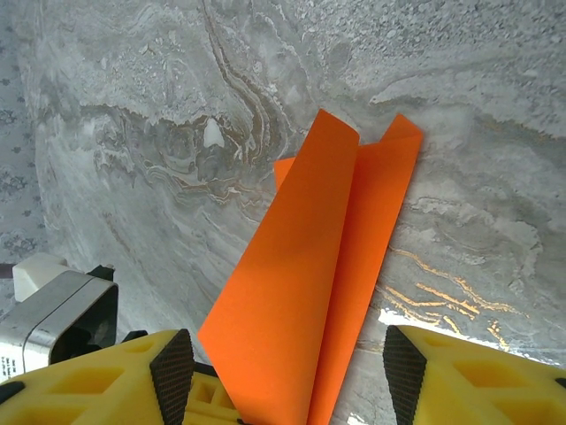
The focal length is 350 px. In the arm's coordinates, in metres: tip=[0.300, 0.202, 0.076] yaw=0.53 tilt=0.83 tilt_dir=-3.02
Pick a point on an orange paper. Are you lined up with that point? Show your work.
Orange paper: pixel (279, 331)
Spot straight below the gripper: (400, 282)
Gap right in the picture: about -0.025 m
Gap up in the picture: about -0.013 m
Picture right, in the arm's axes = (cos(yaw), sin(yaw)) = (cos(0.53), sin(0.53)) = (0.863, 0.506)
Picture up, in the arm's axes = (-sin(yaw), cos(yaw)) = (-0.506, 0.863)
Move = gap right * picture right + gap up * picture up = -0.025 * (0.863, 0.506) + (-0.013) * (-0.506, 0.863) = (-0.015, -0.024) m
Target = tip + move = (0.300, 0.202) + (-0.015, -0.024) = (0.285, 0.178) m
Length of the move = sqrt((-0.015)^2 + (-0.024)^2) = 0.028 m
Lined up (within 0.02 m)? 0.028 >= 0.02, so no
